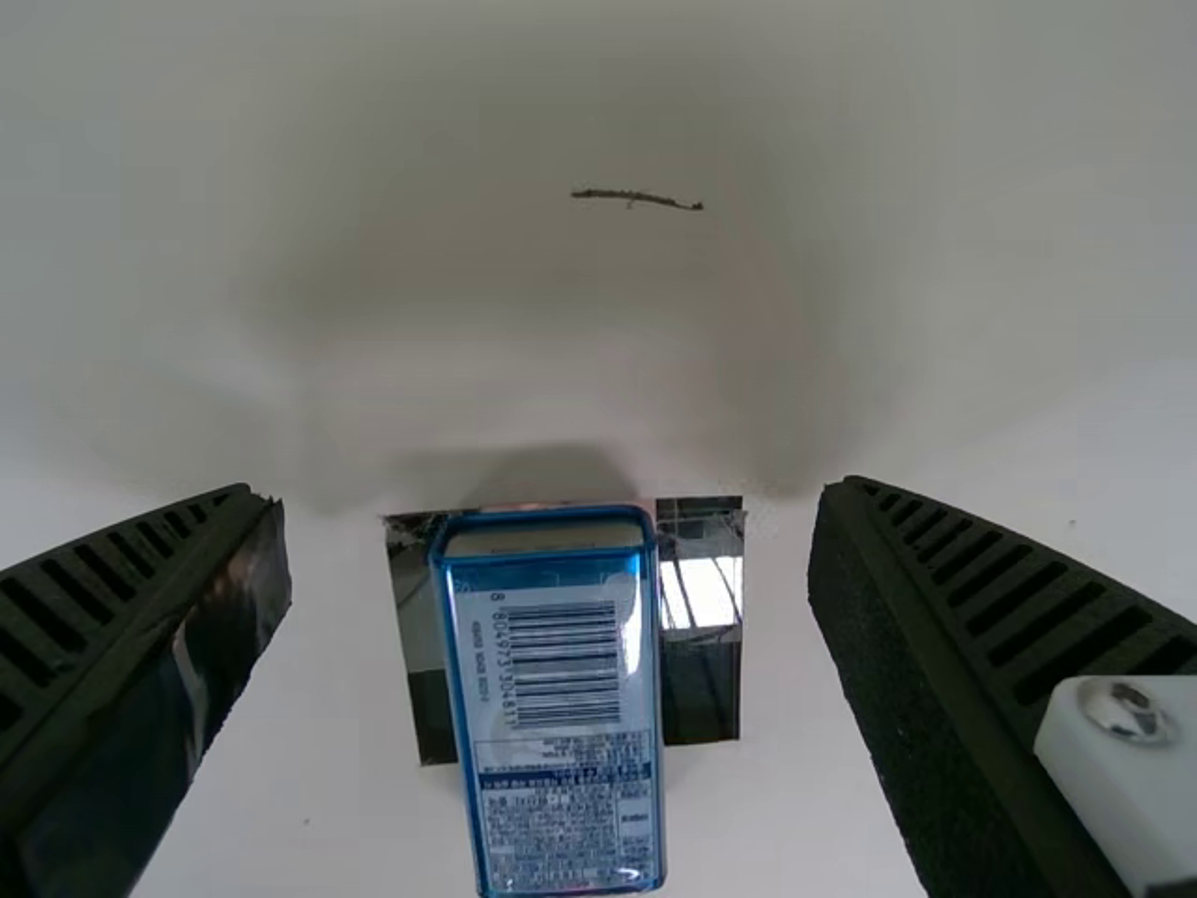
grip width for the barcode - 1.8cm.
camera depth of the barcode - 12.7cm.
